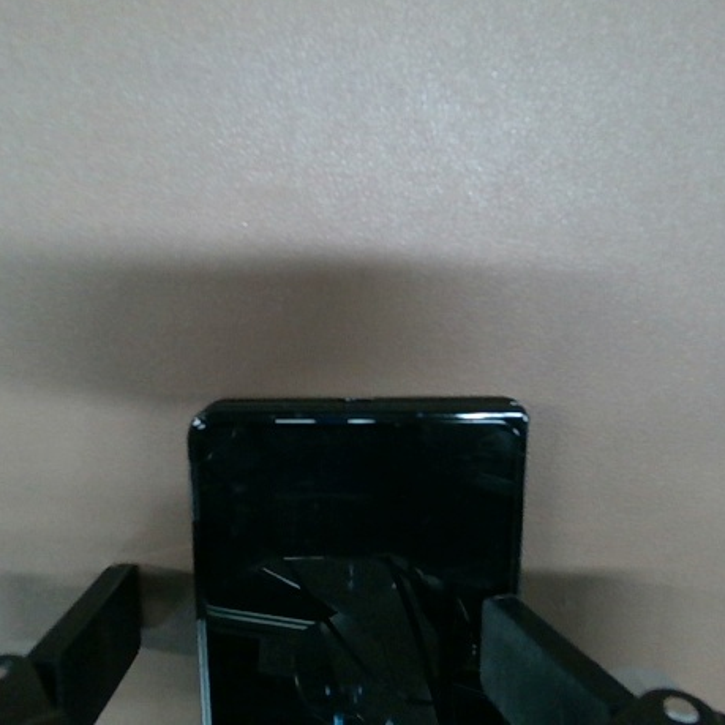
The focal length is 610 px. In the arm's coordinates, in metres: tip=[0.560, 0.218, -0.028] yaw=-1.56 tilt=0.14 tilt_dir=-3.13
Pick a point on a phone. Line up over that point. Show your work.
Phone: at (360, 490)
Spot straight below the gripper: (318, 584)
Error right in the picture: about 0.012 m
Error up in the picture: about 0.041 m
Picture right, in the arm's axes = (cos(yaw), sin(yaw)) = (cos(-1.56), sin(-1.56)) = (0.011, -1.000)
Picture up, in the arm's axes = (-sin(yaw), cos(yaw)) = (1.000, 0.011)
Move = error right * picture right + error up * picture up = 0.012 * (0.011, -1.000) + 0.041 * (1.000, 0.011) = (0.041, -0.012) m
New position = tip + move = (0.560, 0.218) + (0.041, -0.012) = (0.601, 0.206) m
Length of the move = sqrt(0.041^2 + (-0.012)^2) = 0.043 m
Lined up before the move (within 0.02 m)? 0.043 >= 0.02, so no
